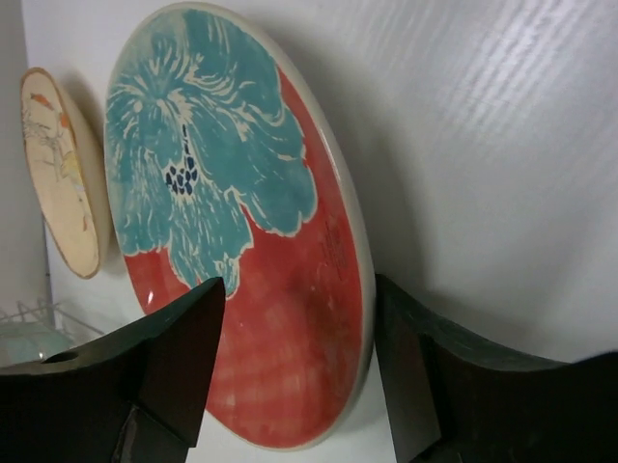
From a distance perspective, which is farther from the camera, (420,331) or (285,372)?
(285,372)

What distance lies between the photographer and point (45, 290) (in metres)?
0.724

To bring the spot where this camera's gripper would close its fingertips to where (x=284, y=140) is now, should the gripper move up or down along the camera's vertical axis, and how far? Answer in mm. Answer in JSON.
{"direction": "up", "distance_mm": 55}

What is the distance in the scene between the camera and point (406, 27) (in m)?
0.121

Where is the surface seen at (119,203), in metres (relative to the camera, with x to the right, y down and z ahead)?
(-0.131, -0.021, 0.260)

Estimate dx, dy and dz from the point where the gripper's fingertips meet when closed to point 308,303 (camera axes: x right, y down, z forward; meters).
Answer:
(0.004, 0.010, 0.013)

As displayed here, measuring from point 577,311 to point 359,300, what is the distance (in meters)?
0.062

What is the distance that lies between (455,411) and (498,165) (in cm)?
7.5

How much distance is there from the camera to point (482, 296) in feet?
0.407

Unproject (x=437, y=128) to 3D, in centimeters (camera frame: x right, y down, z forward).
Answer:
(4.1, -3.4, 12.2)

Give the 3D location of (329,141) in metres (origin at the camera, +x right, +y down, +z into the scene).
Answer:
(0.006, -0.027, 0.113)

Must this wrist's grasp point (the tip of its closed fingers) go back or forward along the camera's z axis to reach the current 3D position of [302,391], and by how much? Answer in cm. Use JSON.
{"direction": "forward", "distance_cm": 2.1}

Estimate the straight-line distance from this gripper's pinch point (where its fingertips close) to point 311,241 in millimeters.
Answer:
17

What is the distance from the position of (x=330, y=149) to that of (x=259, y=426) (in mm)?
151

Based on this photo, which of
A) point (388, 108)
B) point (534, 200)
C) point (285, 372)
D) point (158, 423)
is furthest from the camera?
point (285, 372)

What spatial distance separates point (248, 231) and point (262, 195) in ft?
0.080

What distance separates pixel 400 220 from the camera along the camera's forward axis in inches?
5.46

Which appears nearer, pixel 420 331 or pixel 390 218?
pixel 420 331

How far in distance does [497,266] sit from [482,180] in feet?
0.090

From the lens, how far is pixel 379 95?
0.436 feet

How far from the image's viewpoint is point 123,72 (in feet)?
0.670

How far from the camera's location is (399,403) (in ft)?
0.347

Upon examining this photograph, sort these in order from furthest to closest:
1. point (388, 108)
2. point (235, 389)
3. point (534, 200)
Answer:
point (235, 389), point (388, 108), point (534, 200)

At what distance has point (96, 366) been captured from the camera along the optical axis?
65 mm

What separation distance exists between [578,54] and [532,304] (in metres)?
0.069

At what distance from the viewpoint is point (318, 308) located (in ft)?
0.510

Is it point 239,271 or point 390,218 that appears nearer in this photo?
point 390,218
